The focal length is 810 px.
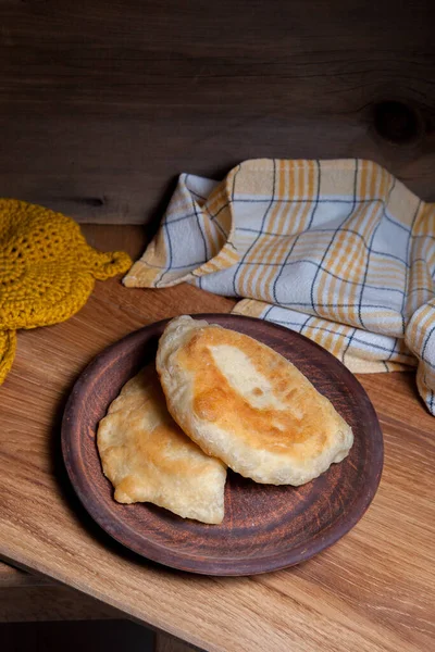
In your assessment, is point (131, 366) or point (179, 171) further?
point (179, 171)

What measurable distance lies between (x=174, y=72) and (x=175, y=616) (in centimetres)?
56

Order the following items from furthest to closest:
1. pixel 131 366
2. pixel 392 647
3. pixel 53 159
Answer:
pixel 53 159 > pixel 131 366 > pixel 392 647

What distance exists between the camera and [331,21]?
33.4 inches

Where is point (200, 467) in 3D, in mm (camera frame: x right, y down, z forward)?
(-14, 115, 662)

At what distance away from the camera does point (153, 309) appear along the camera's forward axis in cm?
89

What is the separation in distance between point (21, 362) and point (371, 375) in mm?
357

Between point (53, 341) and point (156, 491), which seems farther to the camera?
point (53, 341)

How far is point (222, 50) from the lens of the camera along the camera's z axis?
0.87 metres

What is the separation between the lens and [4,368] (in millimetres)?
785

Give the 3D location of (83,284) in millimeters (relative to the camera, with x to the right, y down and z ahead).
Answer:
(-142, -44, 860)

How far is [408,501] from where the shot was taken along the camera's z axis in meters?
0.74

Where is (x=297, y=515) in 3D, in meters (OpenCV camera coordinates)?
(0.07, 0.16, 0.69)

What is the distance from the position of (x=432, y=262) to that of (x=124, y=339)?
1.22 ft

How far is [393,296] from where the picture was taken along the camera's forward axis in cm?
87

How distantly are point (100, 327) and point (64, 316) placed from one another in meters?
0.05

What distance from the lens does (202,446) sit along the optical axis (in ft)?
2.15

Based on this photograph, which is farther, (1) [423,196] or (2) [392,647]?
(1) [423,196]

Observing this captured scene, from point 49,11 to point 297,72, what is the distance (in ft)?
0.88

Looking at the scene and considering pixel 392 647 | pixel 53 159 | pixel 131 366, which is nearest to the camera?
pixel 392 647

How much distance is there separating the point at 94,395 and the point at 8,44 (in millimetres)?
388

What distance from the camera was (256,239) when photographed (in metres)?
0.93

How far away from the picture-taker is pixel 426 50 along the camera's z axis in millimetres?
875
